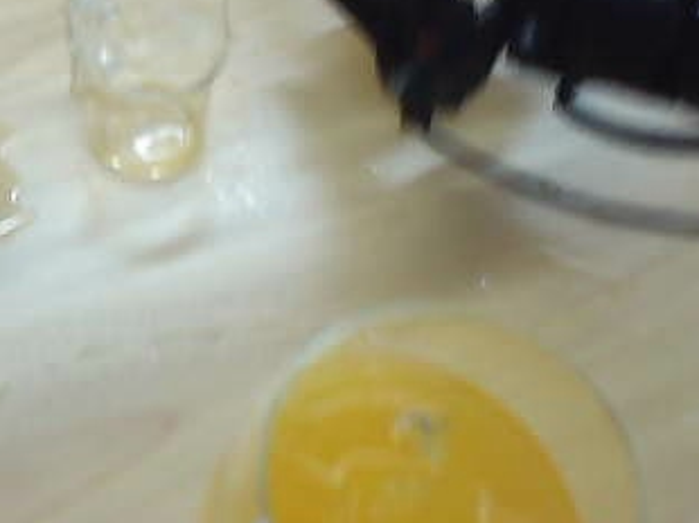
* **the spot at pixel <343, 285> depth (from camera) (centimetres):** 41
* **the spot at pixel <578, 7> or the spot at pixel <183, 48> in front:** spot at pixel <578, 7>
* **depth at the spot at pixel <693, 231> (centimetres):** 45
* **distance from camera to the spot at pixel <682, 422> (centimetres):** 41
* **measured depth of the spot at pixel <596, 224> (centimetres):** 44
